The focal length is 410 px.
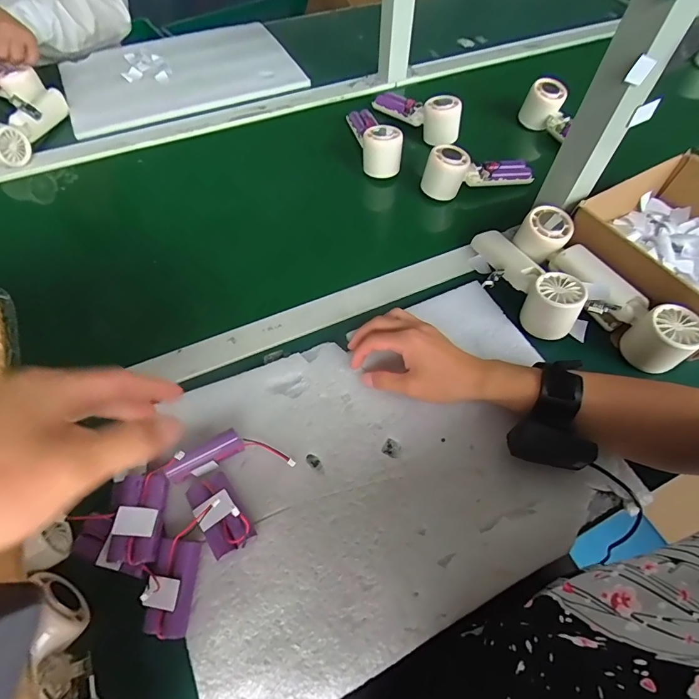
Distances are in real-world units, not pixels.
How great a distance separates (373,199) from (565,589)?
0.544m

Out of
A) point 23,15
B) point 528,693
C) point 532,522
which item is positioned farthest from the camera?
point 23,15

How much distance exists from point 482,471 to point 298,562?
7.10 inches

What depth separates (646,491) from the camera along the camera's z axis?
379 millimetres

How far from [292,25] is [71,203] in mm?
599

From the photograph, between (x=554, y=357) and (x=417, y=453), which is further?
(x=554, y=357)

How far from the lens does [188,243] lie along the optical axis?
0.779 metres

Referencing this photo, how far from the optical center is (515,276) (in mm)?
475

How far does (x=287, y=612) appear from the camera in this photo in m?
0.323

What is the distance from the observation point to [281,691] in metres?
0.300

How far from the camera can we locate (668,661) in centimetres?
21.5

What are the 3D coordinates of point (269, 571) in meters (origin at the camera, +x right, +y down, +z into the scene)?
(-0.066, 0.182, 0.335)

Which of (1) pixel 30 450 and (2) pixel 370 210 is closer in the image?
(1) pixel 30 450

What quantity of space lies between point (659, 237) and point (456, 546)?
0.476 meters

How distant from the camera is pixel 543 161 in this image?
27.46 inches

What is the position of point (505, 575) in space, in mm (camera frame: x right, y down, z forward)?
(126, 184, 332)

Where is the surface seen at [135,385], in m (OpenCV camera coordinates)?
(-0.112, 0.019, 0.214)

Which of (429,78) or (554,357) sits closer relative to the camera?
(554,357)

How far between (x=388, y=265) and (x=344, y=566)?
0.496 m

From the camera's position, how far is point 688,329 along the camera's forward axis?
1.333ft

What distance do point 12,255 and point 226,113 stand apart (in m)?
0.452

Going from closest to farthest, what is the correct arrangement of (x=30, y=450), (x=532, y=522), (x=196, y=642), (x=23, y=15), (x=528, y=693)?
(x=30, y=450), (x=528, y=693), (x=196, y=642), (x=532, y=522), (x=23, y=15)

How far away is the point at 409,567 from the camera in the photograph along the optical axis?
0.339m
